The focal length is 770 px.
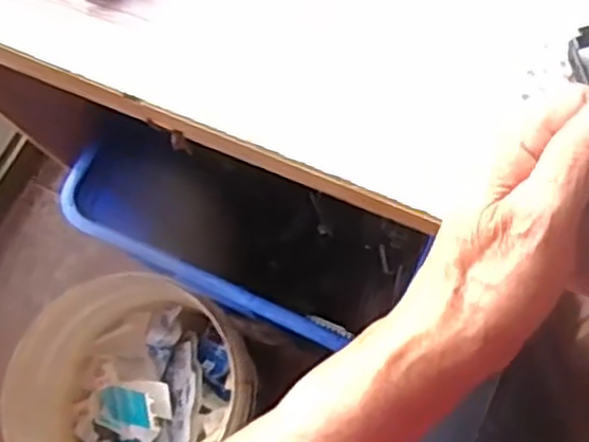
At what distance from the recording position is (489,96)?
382 mm

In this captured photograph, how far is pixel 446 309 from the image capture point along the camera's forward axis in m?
0.282

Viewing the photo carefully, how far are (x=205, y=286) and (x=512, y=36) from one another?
534mm

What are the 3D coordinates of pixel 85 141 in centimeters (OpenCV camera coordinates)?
(-23.3, -9.3, 90.6)

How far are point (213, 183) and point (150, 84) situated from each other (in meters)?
0.603

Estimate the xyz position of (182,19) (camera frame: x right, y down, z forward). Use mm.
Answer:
(-59, -110, 420)

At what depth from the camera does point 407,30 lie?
1.310 ft

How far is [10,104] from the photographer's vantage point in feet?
2.729

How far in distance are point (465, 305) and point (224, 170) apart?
74.4 centimetres

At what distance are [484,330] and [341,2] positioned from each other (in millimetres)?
213

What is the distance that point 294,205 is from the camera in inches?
41.25

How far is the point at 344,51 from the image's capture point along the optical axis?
1.321 ft

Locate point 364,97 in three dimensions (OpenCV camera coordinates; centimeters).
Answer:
(3.7, -6.5, 39.5)

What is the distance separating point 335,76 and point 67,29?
14.3 cm

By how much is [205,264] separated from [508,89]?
697 mm

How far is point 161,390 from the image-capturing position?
1013mm

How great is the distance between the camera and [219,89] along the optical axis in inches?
15.89

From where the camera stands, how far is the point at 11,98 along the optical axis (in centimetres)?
82.2
